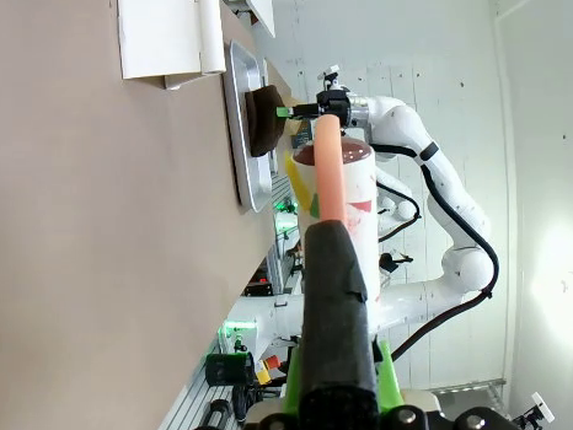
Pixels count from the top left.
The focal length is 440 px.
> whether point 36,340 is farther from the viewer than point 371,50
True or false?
false
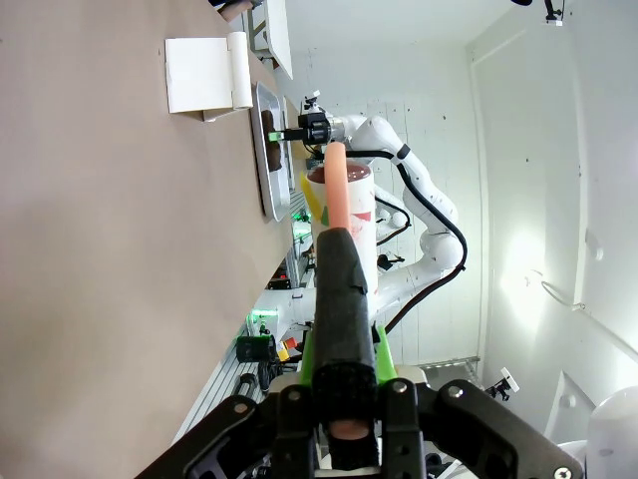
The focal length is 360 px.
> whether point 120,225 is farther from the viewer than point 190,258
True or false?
false
